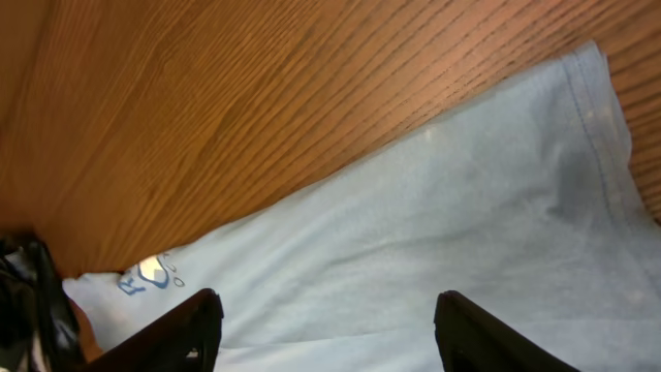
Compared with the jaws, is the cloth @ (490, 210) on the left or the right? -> Right.
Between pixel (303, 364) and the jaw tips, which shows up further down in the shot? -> Pixel (303, 364).
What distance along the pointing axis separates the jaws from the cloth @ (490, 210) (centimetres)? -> 12.3cm.
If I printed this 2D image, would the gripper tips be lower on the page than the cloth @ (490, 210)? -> Yes.
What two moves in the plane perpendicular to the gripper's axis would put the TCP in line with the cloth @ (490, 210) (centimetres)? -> 10.7cm to the right, 3.6cm down.
